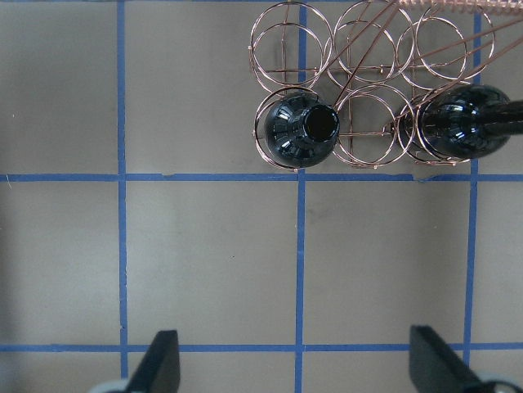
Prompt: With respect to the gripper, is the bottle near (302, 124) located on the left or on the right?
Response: right

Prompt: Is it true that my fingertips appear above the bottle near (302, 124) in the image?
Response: no

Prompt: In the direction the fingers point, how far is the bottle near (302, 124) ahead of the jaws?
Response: 11 centimeters

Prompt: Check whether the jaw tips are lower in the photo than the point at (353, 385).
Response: no

